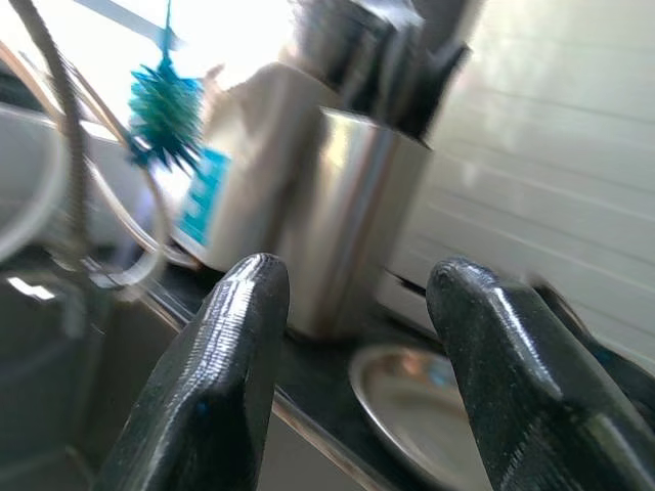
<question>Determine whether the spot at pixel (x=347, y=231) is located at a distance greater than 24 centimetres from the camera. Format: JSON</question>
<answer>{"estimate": true}</answer>
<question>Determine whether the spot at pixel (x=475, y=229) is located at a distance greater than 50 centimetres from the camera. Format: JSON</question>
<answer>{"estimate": true}</answer>
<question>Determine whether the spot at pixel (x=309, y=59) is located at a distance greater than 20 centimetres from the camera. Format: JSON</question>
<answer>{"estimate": true}</answer>
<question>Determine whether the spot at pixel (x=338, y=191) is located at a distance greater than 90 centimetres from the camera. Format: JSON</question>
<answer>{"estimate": false}</answer>
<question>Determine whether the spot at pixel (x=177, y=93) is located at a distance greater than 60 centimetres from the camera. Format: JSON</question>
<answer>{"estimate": false}</answer>
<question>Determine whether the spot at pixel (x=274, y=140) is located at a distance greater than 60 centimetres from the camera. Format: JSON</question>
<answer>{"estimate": false}</answer>
